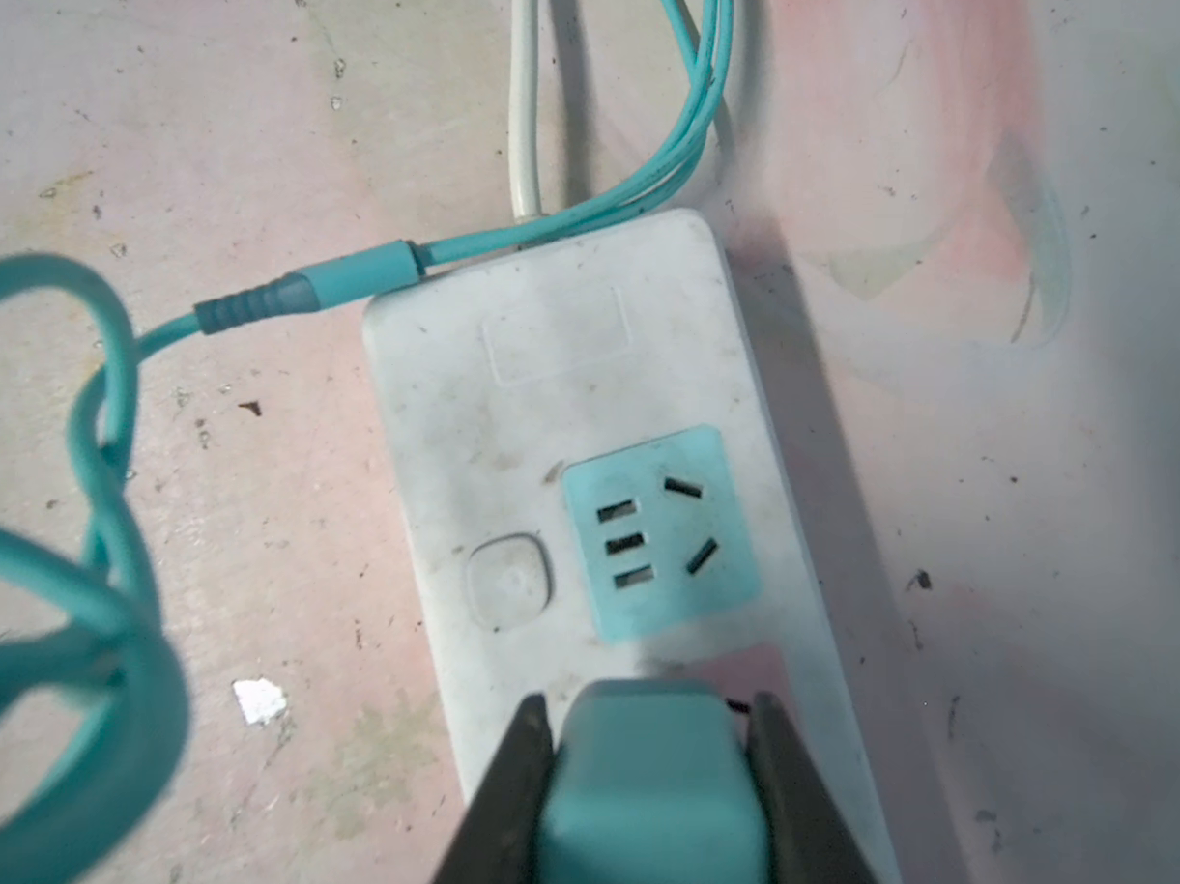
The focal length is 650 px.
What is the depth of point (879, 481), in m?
0.17
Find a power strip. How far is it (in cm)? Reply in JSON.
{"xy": [602, 520], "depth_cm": 13.1}
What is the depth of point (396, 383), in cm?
13.2
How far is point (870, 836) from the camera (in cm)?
12.4
